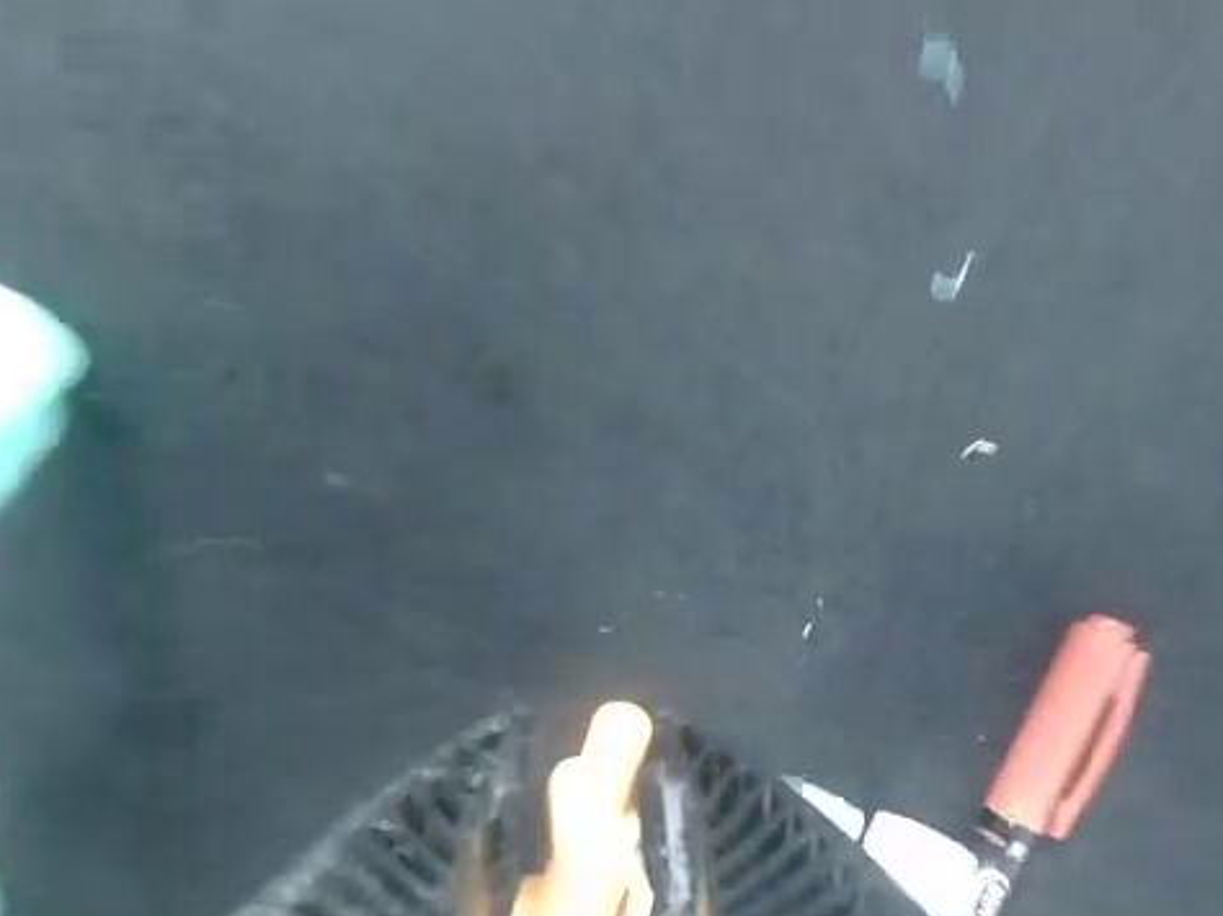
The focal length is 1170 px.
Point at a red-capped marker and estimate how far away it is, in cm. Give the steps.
Position in the image: (1064, 728)
Endpoints: (1002, 761), (1088, 804)
Span in pixels = √((1088 − 1002)² + (804 − 761)²) = 96 px
Real span ≈ 1.7 cm
Depth = focal length × real span ÷ span in pixels = 1170 × 1.7 ÷ 96 = 20.7 cm
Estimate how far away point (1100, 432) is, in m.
0.217
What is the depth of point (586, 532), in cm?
21.3
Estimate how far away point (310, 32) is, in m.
0.198
